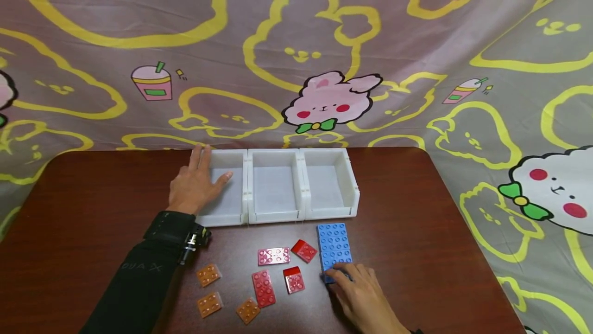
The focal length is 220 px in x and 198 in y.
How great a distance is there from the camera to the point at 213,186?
43.7 centimetres

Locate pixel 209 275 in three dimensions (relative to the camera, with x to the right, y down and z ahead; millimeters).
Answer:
(-171, 222, 413)

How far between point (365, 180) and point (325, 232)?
8.43 inches

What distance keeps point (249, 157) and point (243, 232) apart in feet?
0.595

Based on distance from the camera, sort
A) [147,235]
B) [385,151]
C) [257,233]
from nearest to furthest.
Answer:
[147,235] → [257,233] → [385,151]

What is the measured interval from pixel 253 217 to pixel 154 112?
0.984 feet

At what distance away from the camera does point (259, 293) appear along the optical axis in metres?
0.409

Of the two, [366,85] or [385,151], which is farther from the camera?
[385,151]

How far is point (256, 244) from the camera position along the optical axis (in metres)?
0.471

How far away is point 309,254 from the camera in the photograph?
1.525 feet

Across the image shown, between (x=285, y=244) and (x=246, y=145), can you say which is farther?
(x=246, y=145)

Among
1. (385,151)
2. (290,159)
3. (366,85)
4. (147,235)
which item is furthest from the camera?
(385,151)

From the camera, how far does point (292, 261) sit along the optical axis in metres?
0.463

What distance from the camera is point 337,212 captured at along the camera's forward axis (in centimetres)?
50.3

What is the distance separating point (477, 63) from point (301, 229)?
1.664 feet

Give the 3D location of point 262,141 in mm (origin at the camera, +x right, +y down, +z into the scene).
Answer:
(-101, -75, 584)

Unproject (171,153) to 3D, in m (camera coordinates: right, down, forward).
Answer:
(-0.335, -0.039, 0.574)

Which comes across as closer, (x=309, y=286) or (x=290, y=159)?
(x=309, y=286)

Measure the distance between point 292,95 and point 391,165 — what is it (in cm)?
40.2

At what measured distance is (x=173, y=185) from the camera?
0.423m

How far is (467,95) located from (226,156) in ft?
1.919

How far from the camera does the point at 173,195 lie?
409 millimetres

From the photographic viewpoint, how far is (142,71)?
0.342 m
